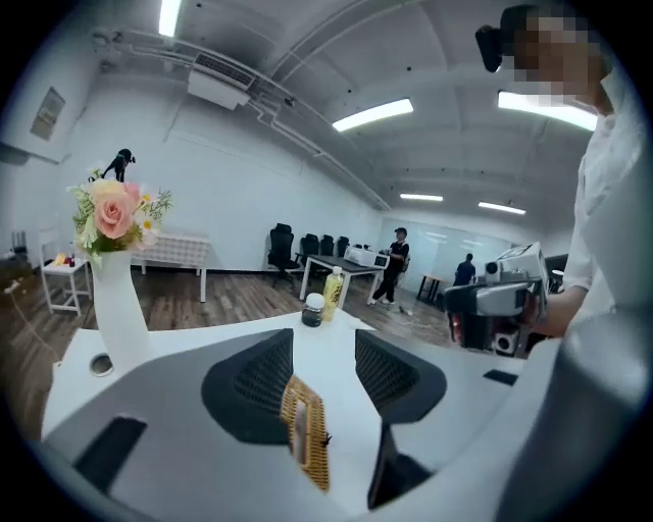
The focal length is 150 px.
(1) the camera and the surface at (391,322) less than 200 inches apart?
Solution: Yes
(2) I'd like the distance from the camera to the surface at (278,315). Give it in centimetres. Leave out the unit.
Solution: 174.4
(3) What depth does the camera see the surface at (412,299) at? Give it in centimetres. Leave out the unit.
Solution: 364.1
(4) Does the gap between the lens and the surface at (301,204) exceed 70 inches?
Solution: Yes
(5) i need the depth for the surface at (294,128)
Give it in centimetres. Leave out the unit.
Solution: 228.3
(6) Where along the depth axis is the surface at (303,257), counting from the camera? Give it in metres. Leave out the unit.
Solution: 3.164
